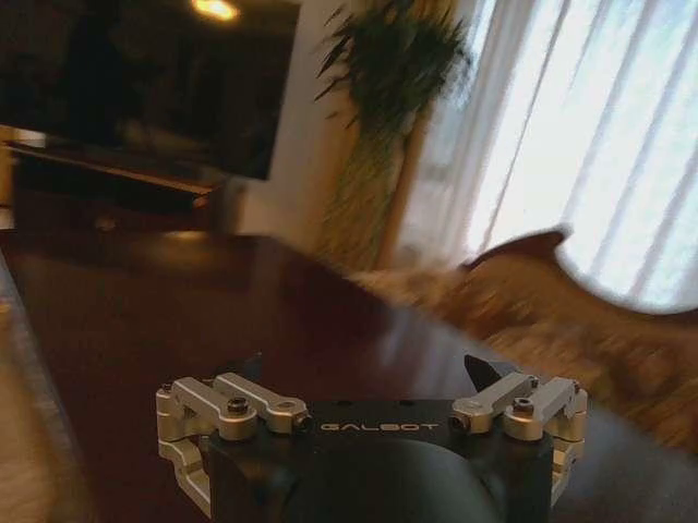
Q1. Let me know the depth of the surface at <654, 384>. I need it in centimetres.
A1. 120.3 centimetres

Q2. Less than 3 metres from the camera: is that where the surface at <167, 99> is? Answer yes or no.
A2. yes

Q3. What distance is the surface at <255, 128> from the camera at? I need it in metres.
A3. 2.237 metres

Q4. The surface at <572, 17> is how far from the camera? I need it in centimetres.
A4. 203.4 centimetres

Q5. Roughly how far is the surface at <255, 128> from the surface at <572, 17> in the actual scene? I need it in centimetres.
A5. 164.1 centimetres

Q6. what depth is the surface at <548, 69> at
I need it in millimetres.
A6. 2117 millimetres

